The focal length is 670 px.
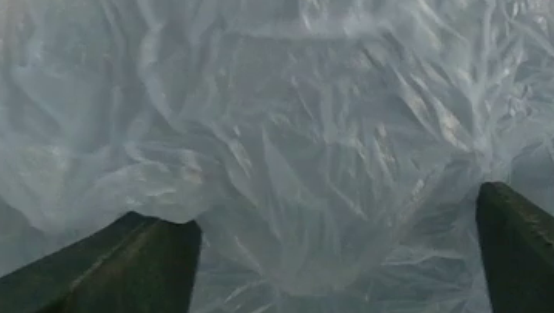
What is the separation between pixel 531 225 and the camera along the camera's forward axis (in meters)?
0.111

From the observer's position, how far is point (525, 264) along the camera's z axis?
108mm

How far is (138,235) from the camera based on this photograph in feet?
0.369

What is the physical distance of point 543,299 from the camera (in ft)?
0.325

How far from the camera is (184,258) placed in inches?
5.38

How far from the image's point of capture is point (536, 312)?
10.4cm

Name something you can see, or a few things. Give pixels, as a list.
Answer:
- bag (360,36)

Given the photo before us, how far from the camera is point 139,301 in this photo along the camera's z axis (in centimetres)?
11.0
